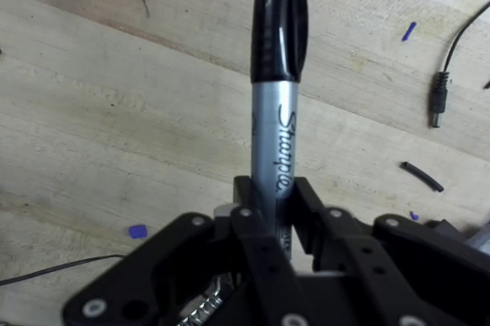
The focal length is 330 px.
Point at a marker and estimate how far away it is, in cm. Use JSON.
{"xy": [279, 19], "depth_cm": 13.6}
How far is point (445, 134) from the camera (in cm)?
27.3
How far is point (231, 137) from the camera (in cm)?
27.5
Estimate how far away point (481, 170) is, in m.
0.28
